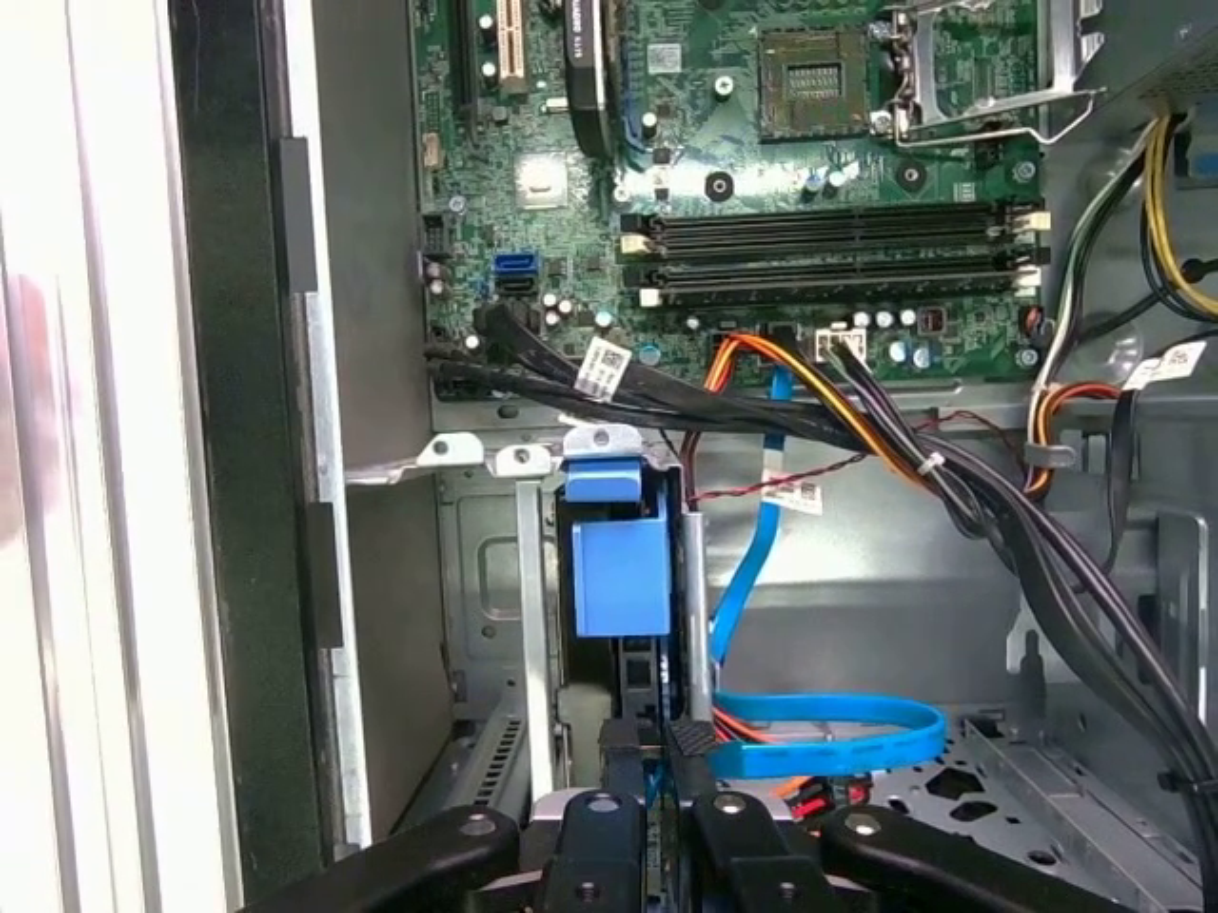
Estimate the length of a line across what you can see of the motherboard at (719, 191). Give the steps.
True size ≈ 24.8 cm
Endpoints: (421, 191), (1040, 191)
Size in the image = 1040 − 421 = 619 px
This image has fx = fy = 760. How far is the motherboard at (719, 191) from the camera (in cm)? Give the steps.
Distance from the camera = focal length × true size ÷ size in the image = 760 × 24.8 ÷ 619 = 30.4 cm
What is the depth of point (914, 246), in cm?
29.5
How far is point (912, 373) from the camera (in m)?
0.304
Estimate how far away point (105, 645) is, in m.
0.350
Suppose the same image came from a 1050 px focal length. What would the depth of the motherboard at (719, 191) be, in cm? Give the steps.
Distance from the camera = focal length × true size ÷ size in the image = 1050 × 24.8 ÷ 619 = 42.1 cm
